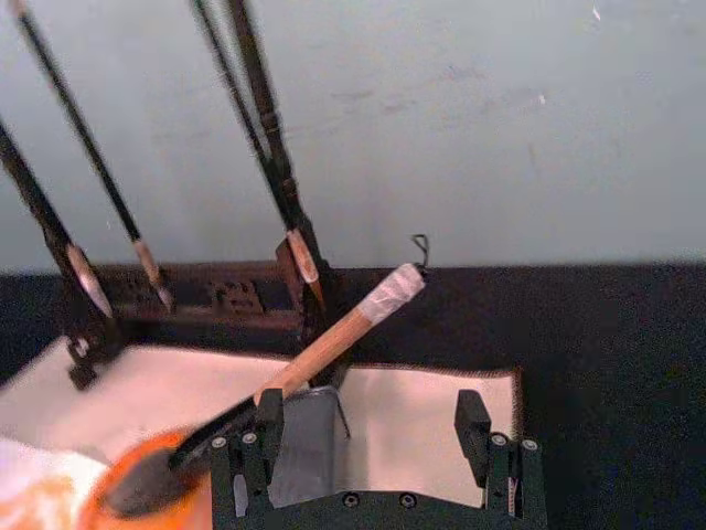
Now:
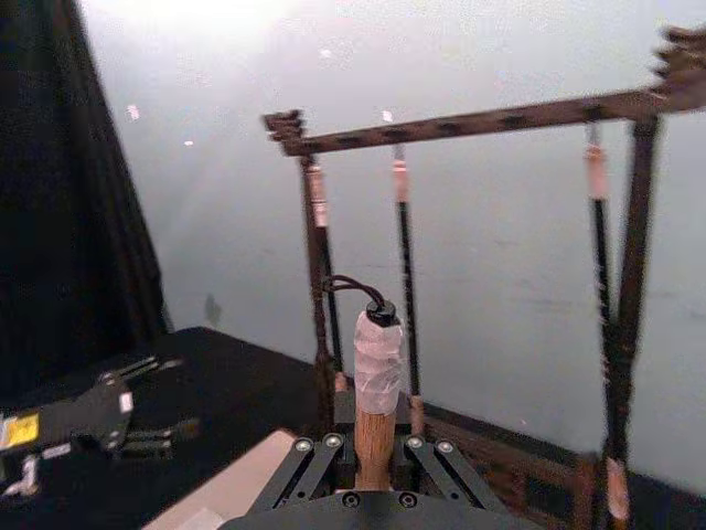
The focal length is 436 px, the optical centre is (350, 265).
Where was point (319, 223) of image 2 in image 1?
out of view
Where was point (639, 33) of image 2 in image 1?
out of view
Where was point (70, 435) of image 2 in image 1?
out of view
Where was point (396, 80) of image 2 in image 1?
out of view
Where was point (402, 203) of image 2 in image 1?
[22, 18]
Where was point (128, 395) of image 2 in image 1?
out of view
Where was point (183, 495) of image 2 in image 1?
out of view
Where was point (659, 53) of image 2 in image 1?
out of view
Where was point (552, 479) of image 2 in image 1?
[268, 275]
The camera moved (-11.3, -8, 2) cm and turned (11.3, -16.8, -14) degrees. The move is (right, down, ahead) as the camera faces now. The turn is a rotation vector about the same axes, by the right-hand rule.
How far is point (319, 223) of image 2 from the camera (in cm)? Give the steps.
Match in image 1: out of view, so can't triangulate
Estimated depth ~ 36.5 cm
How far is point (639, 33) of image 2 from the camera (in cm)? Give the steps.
Match in image 1: out of view, so can't triangulate
Estimated depth ~ 32.6 cm
